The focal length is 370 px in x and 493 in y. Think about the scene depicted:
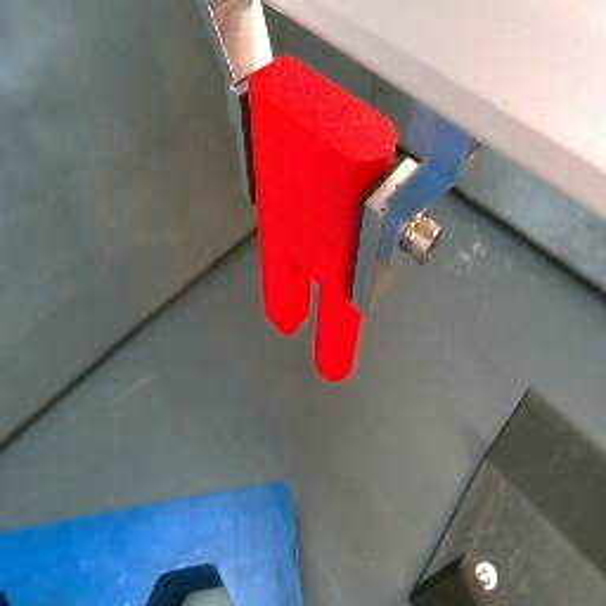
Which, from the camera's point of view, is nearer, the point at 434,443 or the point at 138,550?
the point at 138,550

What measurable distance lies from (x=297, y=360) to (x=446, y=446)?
10.3 cm

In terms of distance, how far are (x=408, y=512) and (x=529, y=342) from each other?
0.440ft

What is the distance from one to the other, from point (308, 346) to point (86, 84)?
0.642ft

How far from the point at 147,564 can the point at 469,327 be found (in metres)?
0.231

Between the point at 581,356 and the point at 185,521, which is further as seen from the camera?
the point at 581,356

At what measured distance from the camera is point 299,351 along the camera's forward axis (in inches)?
10.19

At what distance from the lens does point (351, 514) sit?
0.210m

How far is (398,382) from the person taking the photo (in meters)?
0.248

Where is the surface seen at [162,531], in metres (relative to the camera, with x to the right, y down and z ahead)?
(-0.058, 0.075, 0.159)

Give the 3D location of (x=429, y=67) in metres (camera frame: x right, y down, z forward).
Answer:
(0.025, -0.034, 0.069)

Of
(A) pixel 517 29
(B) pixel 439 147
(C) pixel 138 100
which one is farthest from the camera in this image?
(C) pixel 138 100

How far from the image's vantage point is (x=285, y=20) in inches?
12.09

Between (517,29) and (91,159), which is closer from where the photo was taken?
(517,29)

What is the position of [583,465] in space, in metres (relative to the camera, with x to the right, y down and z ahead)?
(0.151, 0.064, 0.192)

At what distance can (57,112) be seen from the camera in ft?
0.753

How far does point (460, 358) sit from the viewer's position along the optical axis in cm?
25.6

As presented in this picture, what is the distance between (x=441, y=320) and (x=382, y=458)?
9.4 cm

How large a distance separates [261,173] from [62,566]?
147 millimetres

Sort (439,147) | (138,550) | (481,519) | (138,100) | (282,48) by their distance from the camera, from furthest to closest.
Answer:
(282,48)
(138,100)
(481,519)
(138,550)
(439,147)

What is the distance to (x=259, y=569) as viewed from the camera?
153mm

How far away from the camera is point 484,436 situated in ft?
0.756

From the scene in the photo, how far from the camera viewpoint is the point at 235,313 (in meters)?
0.273
